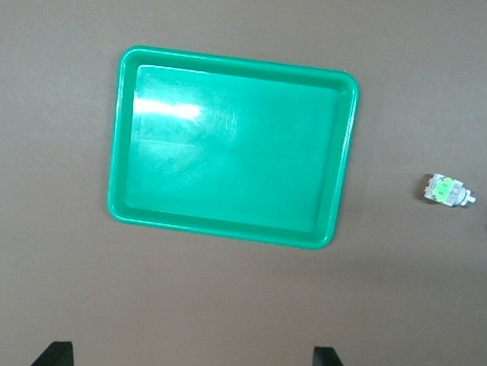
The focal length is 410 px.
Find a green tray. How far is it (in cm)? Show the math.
Position in the image: (230, 146)
Endpoints: (114, 132), (345, 162)
Apparent span = √((345 − 114)² + (162 − 132)²) = 233 px
Actual span ≈ 33.6 cm
Distance = focal length × actual span / apparent span = 410 × 33.6 / 233 = 59.1 cm
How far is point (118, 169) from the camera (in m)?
0.605
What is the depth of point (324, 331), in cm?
64.9
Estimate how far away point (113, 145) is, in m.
0.594
